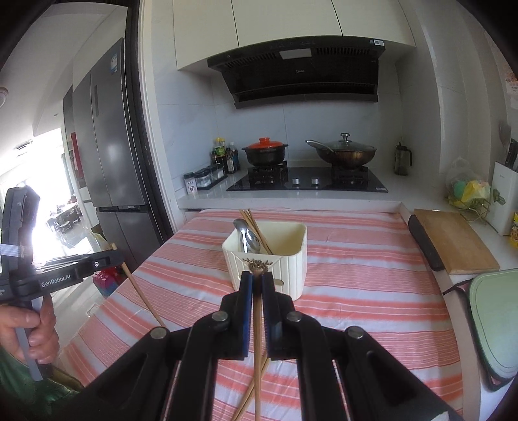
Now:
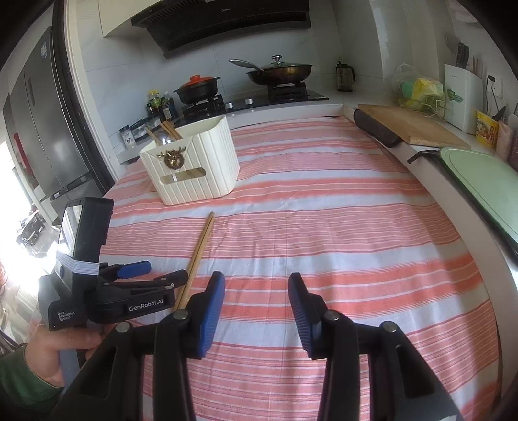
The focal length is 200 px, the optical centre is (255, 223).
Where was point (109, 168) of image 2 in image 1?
[168, 211]
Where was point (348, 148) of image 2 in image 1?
[399, 263]
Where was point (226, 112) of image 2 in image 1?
[291, 187]
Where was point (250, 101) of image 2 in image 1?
[316, 181]
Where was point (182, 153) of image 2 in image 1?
[267, 265]
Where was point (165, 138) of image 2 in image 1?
[245, 230]
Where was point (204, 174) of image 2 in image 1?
[281, 284]
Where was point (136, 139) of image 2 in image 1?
[198, 188]
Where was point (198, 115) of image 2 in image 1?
[263, 181]
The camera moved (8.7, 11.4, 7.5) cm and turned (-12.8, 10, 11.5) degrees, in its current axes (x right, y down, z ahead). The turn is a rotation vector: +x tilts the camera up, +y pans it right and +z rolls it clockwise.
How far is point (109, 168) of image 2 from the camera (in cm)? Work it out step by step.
In image 1: (168, 211)
Lens distortion: too large to triangulate
Depth ≈ 74.9 cm
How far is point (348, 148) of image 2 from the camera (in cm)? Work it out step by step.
In image 1: (399, 263)
Lens distortion: too large to triangulate
Depth ≈ 41.6 cm
